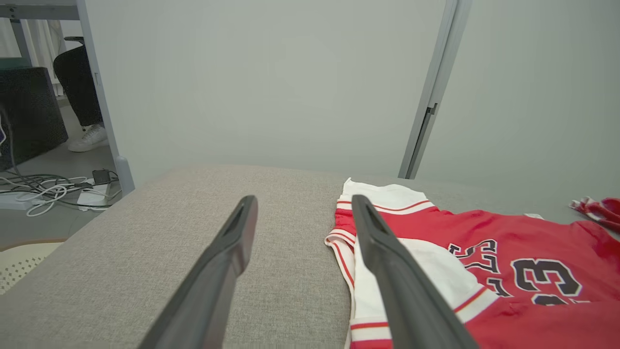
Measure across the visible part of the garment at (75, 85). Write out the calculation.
Real span ≈ 42.5 cm
Edges: (67, 51), (86, 126)
Span in pixels = √((86 - 67)² + (126 - 51)²) = 77 px
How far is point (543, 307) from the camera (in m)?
0.220
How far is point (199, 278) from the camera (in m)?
0.064
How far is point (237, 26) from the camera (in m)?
0.613
